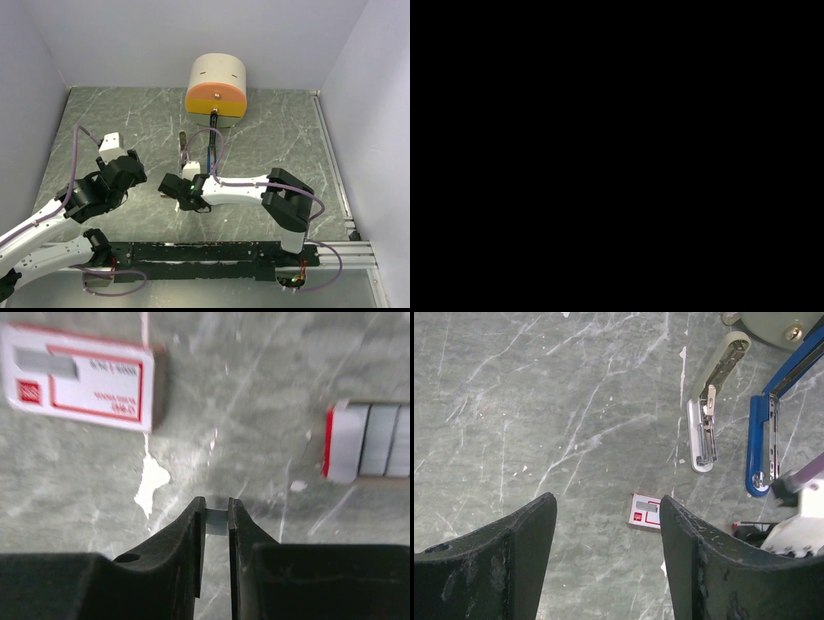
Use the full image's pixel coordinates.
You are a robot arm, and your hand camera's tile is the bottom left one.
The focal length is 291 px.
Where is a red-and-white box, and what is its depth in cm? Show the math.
Pixel: (78, 379)
Endpoints: (72, 419), (86, 335)
Apparent size = sqrt((86 - 72)^2 + (419 - 335)^2) = 85 px
True size ≈ 3.8 cm
Distance from the camera = focal length * true size / apparent size = 291 * 3.8 / 85 = 13.0 cm
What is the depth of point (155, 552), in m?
0.08
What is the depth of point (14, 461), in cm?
16.4
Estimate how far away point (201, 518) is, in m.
0.13
